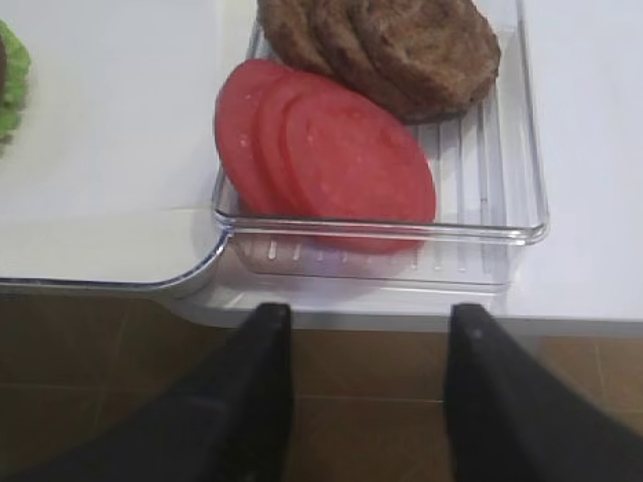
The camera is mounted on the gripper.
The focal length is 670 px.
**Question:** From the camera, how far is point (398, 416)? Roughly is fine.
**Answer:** It's 109 cm away.

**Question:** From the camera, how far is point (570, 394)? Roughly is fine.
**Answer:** It's 8 cm away.

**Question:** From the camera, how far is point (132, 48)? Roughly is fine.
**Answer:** It's 39 cm away.

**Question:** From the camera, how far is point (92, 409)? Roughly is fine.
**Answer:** It's 111 cm away.

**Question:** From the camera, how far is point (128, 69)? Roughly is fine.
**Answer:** It's 38 cm away.

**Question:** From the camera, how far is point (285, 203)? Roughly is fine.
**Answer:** It's 27 cm away.

